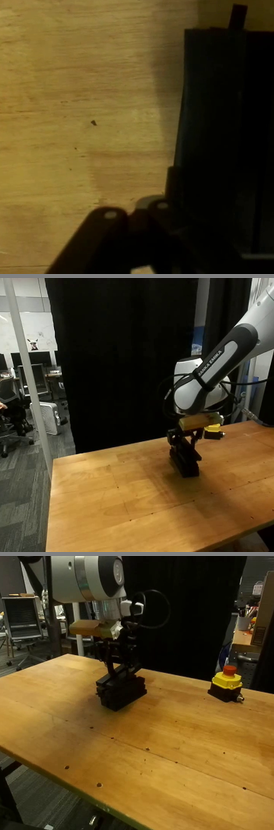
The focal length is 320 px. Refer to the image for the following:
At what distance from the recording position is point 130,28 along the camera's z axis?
8.65 inches

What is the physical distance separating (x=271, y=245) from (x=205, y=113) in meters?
0.079

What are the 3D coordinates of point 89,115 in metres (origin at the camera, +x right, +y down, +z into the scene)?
(-0.034, -0.016, 0.251)

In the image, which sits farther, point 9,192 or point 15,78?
point 9,192

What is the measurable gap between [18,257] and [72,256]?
0.260 m

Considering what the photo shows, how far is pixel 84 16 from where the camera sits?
22.3 cm

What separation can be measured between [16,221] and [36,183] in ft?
0.155

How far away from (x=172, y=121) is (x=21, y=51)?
0.382ft

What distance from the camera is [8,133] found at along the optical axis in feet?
0.888

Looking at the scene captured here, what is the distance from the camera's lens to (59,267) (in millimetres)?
92

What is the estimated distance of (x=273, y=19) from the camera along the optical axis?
0.651ft

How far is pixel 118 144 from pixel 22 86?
8.1 centimetres

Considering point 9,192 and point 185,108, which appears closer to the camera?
point 185,108

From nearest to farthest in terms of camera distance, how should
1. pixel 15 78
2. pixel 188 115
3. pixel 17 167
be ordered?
pixel 188 115 → pixel 15 78 → pixel 17 167

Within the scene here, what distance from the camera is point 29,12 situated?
229 mm

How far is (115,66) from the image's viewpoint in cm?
23.2

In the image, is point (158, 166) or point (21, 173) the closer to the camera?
point (158, 166)

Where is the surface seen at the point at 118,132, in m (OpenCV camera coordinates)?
(-0.013, -0.004, 0.252)

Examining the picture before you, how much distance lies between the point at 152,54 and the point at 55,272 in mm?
166

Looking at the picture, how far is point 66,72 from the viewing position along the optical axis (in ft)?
0.791

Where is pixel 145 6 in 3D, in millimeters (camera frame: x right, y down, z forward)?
(6, -85, 212)

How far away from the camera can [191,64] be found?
0.140 m

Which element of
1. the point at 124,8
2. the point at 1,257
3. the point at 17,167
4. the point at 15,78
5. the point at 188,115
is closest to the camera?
the point at 188,115
